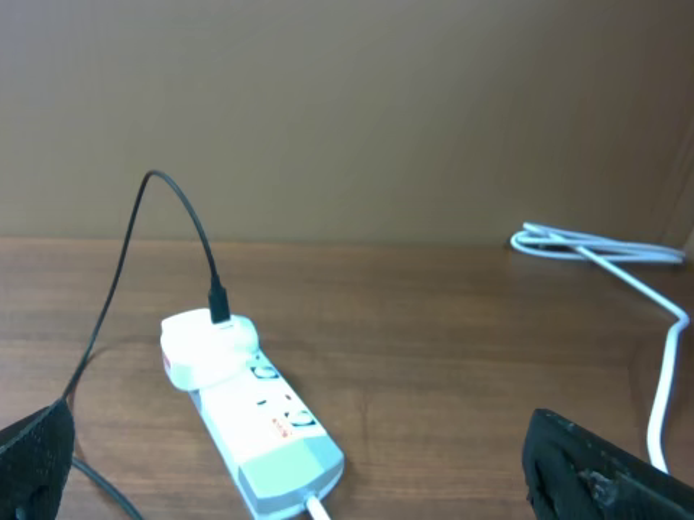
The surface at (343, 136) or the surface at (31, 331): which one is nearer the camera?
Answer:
the surface at (31, 331)
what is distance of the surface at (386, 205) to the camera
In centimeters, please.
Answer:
62.7 cm
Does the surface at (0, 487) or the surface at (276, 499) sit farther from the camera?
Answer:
the surface at (276, 499)
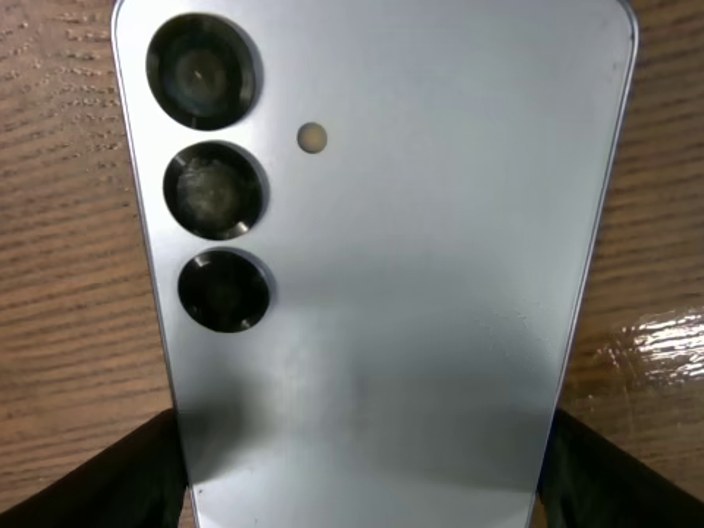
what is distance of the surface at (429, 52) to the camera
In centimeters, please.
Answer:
6.3 cm
